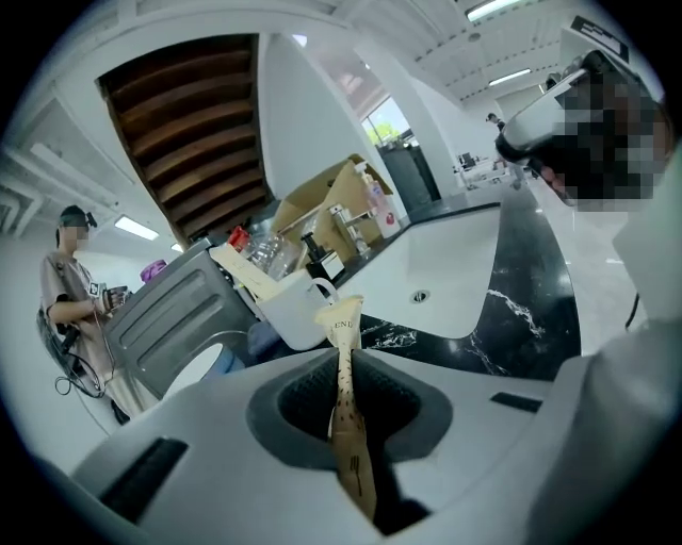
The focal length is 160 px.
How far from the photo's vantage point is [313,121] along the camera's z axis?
3.187ft

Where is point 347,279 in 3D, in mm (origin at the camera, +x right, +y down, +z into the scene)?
(12, 25, 403)

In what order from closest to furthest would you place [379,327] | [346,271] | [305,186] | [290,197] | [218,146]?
1. [379,327]
2. [346,271]
3. [305,186]
4. [290,197]
5. [218,146]

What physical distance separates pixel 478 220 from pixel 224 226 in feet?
8.280

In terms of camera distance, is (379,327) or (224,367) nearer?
(224,367)

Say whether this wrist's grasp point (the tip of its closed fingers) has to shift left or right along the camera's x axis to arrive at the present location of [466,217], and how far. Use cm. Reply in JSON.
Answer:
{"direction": "right", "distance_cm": 34.5}

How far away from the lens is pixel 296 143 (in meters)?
1.238

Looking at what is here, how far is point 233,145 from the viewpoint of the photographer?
4.084ft

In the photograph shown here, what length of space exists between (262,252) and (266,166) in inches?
73.52

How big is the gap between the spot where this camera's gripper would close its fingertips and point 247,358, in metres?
0.265

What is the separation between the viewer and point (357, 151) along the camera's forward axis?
36.47 inches

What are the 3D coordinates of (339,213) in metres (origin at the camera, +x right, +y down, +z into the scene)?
(-0.011, -0.165, 0.458)

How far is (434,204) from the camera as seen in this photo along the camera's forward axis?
2.025 ft

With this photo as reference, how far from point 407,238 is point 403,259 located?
0.090m

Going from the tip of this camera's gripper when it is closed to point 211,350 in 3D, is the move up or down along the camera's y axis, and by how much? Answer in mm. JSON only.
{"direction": "down", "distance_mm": 20}

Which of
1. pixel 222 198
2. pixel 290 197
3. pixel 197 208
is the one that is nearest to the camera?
pixel 290 197

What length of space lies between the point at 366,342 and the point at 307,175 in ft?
5.392

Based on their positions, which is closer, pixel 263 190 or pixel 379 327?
pixel 379 327

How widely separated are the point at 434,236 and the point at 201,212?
2379mm

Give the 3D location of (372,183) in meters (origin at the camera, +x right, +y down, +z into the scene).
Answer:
(0.094, -0.277, 0.477)

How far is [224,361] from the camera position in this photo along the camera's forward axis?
0.322ft

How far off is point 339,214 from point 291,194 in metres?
0.535

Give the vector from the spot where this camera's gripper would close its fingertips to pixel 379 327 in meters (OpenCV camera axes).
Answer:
(0.036, 0.016, 0.074)

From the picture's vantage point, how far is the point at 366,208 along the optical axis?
1.678 ft

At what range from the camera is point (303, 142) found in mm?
1180

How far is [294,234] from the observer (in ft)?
2.427

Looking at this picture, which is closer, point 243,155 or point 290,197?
point 290,197
